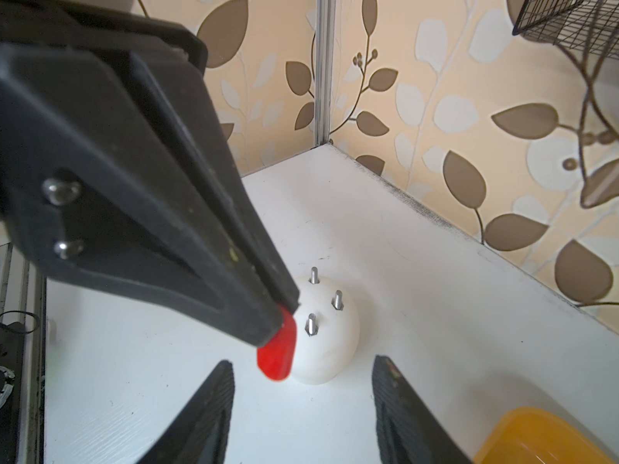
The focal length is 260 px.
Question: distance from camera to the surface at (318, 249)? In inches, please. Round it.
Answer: 20

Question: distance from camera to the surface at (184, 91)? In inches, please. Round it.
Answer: 3

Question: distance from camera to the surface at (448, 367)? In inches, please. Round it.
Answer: 14

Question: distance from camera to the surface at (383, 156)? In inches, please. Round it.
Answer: 25

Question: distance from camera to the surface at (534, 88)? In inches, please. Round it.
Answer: 15

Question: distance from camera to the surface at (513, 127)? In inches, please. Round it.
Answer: 16

